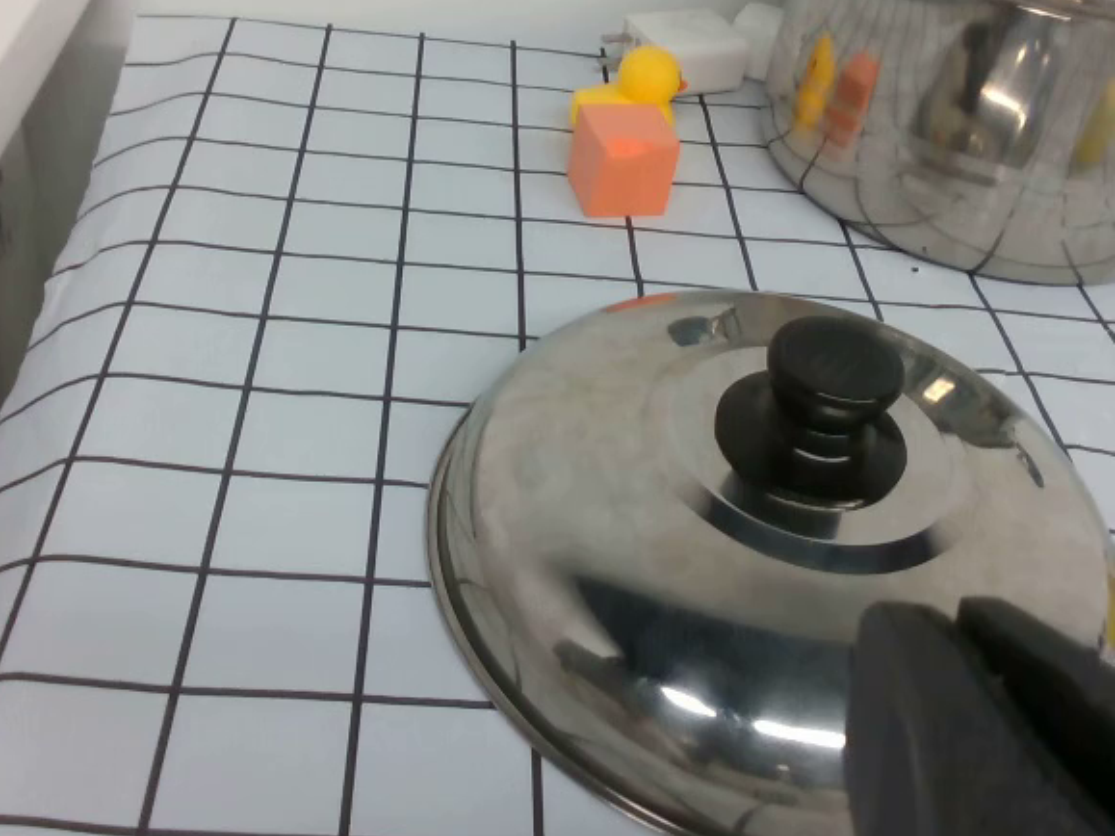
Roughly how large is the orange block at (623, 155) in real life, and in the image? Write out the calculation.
Actual size: about 4.8 cm
Edge pixels: (623, 104), (623, 214)
Size in pixels = 214 - 104 = 110 px
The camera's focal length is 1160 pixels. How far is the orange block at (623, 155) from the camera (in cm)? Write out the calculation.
Distance from the camera = focal length * actual size / size in pixels = 1160 * 4.8 / 110 = 50.6 cm
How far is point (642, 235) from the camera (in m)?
0.494
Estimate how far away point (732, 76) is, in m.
0.601
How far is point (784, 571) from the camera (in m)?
0.296
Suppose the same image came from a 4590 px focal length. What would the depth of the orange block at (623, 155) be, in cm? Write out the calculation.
Distance from the camera = focal length * actual size / size in pixels = 4590 * 4.8 / 110 = 200.3 cm
